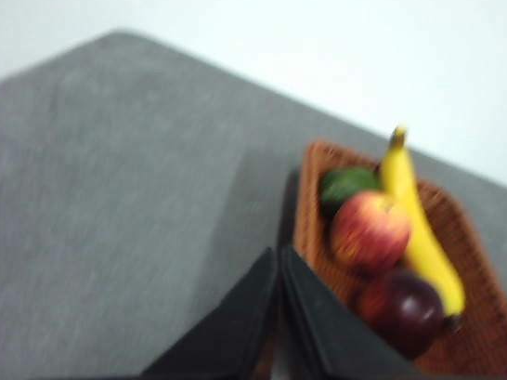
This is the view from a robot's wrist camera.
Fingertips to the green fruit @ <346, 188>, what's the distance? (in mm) The green fruit @ <346, 188> is 307 mm away.
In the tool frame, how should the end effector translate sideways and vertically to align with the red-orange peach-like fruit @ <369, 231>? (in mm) It's 75 mm right and 115 mm down.
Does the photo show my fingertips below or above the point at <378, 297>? The fingertips appear above the point at <378, 297> in the photo.
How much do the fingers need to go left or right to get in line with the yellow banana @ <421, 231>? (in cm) I'd say 13.7 cm right.
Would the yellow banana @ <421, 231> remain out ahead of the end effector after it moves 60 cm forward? No.
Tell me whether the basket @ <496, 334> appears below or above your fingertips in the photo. The basket @ <496, 334> appears below the fingertips in the photo.
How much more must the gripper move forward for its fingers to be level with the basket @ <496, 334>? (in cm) About 16.2 cm, forward only.
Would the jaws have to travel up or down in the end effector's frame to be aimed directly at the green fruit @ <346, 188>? Move down.
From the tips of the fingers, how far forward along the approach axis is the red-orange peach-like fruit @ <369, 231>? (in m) Roughly 0.211 m ahead of the tips.
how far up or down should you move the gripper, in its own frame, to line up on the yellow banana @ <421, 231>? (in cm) The gripper should go 14.2 cm down.
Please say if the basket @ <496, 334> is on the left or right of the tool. The basket @ <496, 334>? right.
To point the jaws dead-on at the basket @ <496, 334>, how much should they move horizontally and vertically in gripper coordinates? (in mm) The gripper should go 171 mm right and 180 mm down.
